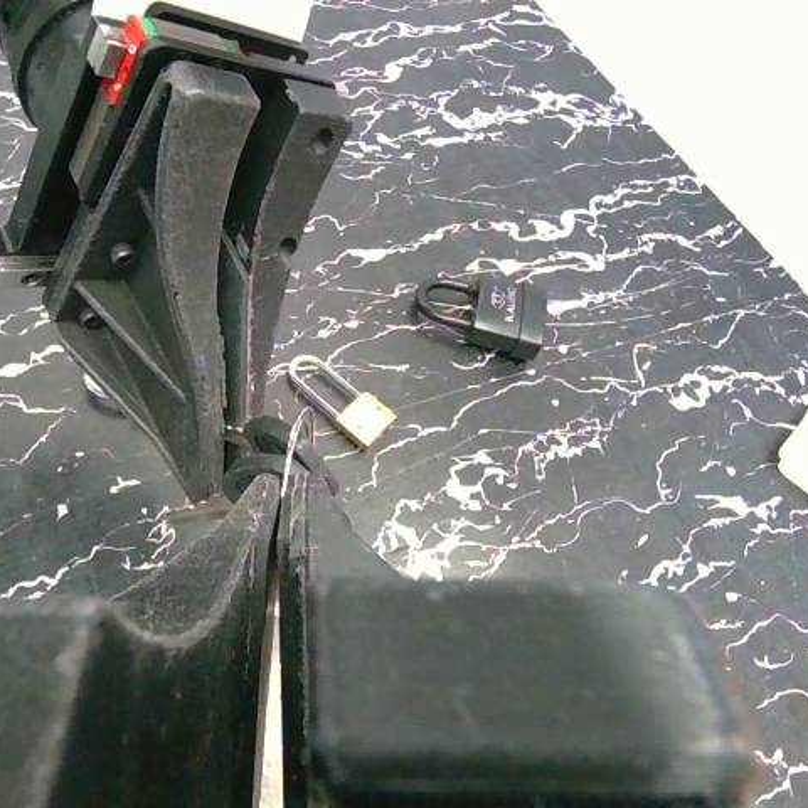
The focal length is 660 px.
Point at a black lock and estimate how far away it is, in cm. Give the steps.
Location: (507, 318)
Endpoints: (421, 284), (544, 329)
Size in pixels = sqrt((544 - 421)**2 + (329 - 284)**2) = 131 px
True size ~ 8.9 cm
Distance = focal length * true size / size in pixels = 660 * 8.9 / 131 = 44.8 cm
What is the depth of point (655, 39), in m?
0.64
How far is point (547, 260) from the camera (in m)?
0.52
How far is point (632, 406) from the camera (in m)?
0.46
